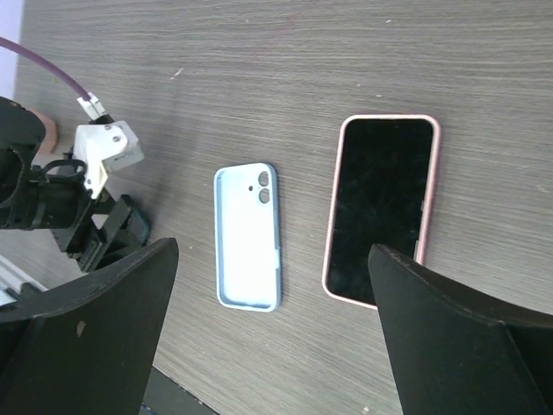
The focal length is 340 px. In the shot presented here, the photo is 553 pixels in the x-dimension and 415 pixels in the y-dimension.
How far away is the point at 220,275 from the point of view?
378 mm

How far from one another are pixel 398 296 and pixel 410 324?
0.012m

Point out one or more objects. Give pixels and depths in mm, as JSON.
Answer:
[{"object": "table", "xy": [298, 254], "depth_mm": 339}]

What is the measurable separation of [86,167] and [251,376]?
27.9 cm

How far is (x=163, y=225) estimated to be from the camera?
435mm

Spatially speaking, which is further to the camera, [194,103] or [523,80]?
[194,103]

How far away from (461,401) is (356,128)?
0.820 ft

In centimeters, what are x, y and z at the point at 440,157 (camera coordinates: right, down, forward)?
(13.2, -4.0, 27.5)

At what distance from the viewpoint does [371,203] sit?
0.291 meters

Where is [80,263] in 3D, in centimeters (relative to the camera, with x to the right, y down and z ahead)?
(-21.9, 6.3, 38.1)

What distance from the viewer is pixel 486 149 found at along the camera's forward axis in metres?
0.258

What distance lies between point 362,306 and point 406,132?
155mm

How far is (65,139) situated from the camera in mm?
547

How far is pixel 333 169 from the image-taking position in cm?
32.1

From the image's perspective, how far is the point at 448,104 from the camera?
27.2 cm

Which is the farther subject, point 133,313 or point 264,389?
point 264,389

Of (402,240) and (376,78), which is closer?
(402,240)

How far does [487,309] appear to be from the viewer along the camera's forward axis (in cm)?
7.6
